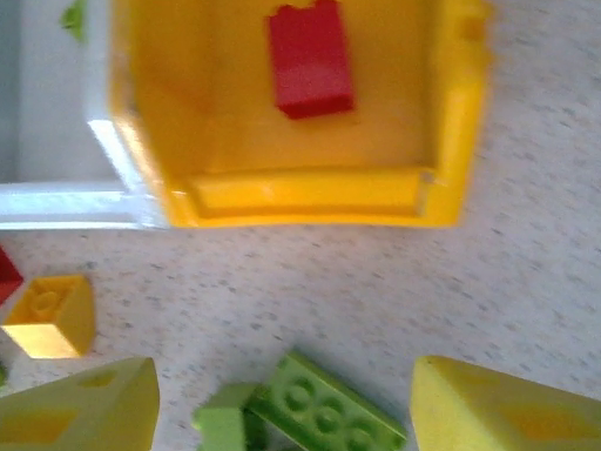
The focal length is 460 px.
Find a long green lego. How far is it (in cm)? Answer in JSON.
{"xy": [328, 417], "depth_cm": 20.3}
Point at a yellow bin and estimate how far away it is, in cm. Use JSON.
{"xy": [304, 199], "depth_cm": 18.1}
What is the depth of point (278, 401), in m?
0.21
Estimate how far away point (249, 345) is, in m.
0.22
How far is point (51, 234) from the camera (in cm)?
25.5
